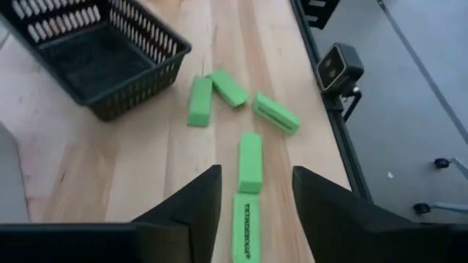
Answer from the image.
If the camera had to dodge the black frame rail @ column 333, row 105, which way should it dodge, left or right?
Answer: left
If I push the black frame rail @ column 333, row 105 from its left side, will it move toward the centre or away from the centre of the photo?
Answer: away from the centre
